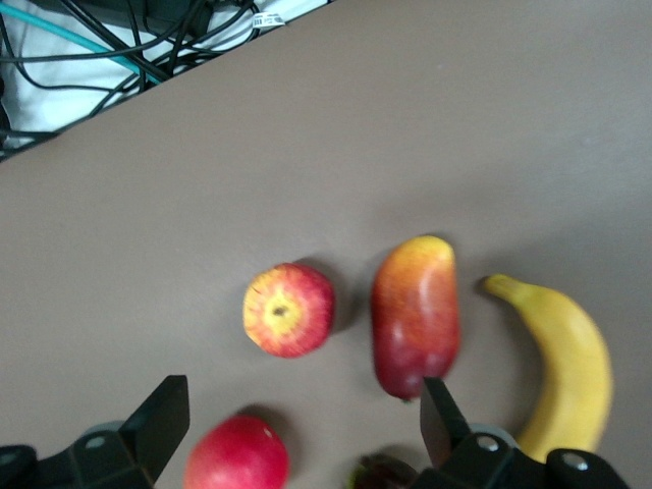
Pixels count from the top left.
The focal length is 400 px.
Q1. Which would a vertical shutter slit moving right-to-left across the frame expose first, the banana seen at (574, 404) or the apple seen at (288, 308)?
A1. The banana

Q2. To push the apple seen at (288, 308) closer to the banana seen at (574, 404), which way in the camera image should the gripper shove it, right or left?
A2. Right

